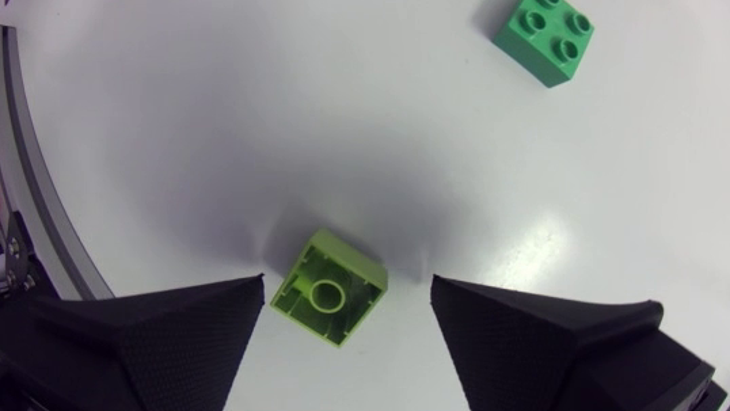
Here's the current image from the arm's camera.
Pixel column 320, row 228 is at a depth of 12.3 centimeters.
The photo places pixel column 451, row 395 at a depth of 13.3 centimeters.
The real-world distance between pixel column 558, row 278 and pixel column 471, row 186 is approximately 6.3 centimeters.
